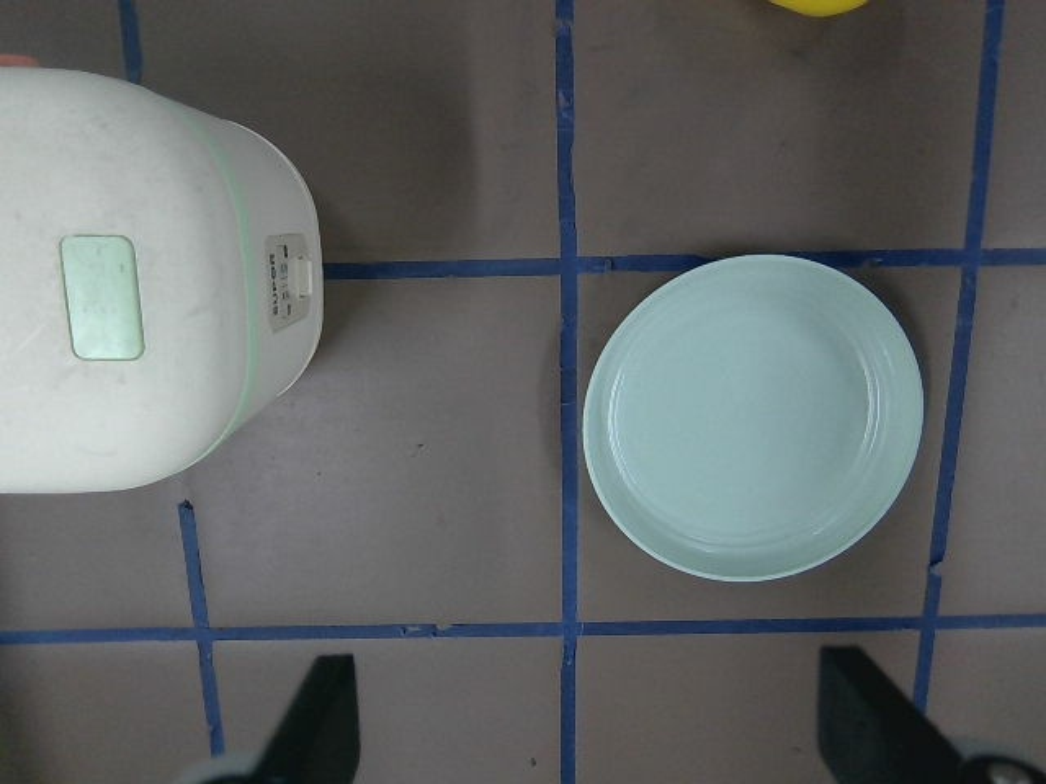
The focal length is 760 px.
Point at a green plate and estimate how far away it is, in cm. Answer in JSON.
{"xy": [754, 404], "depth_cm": 46.0}
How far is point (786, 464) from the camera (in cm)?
46.8
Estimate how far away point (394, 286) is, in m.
0.453
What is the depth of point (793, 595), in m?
0.497
